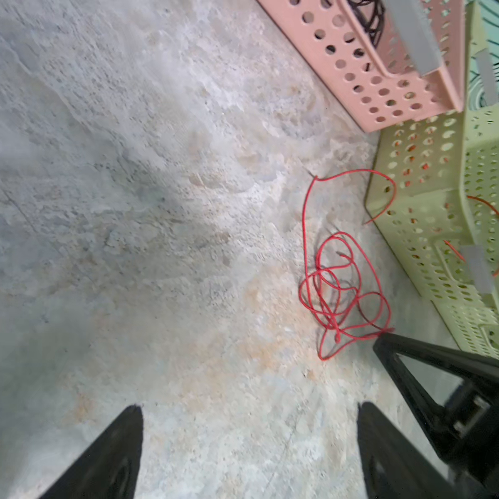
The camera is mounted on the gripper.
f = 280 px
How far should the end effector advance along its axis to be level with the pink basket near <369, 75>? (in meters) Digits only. 0.201
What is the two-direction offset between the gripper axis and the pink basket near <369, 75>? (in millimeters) 101 right / 109 up
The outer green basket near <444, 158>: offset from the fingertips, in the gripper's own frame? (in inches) 6.7 right / 2.0 up / 7.4 forward
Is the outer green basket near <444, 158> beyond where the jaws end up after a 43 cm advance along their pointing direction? no
